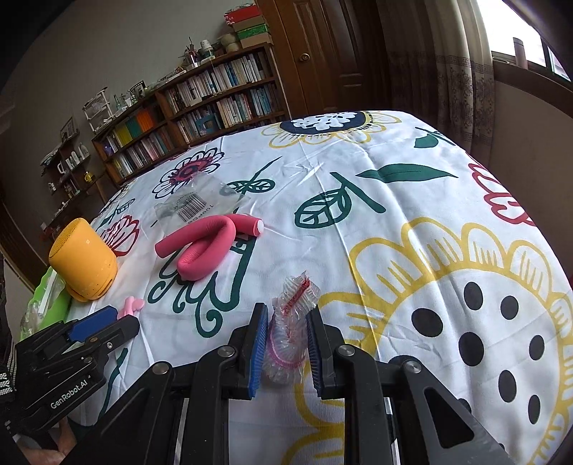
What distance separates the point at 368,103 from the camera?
1.317 metres

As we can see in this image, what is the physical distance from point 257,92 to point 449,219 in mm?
1498

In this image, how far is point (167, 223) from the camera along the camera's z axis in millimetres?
233

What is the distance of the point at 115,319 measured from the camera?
0.515ft

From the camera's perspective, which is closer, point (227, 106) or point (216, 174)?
point (216, 174)

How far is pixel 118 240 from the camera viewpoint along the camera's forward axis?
256mm

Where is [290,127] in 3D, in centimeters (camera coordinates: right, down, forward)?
(0.4, -21.9, 34.5)

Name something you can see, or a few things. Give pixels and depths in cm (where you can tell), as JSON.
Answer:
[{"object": "yellow round speaker", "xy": [84, 263]}, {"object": "bent pink foam roller", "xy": [208, 247], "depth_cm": 17.5}, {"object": "clear barcoded plastic bag", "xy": [193, 207]}]

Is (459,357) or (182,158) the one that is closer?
(459,357)

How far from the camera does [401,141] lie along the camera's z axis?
0.242 meters

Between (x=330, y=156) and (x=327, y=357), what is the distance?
23.2 centimetres

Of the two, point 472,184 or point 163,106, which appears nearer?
point 472,184

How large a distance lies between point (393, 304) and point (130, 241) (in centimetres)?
30.5

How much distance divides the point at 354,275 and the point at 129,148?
2035 mm

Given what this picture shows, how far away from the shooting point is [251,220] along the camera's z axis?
17.6 cm

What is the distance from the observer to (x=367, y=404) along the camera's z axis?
0.163 ft

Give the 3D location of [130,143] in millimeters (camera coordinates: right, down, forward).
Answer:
(-1287, -880, 1288)

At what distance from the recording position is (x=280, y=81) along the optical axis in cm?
110.4
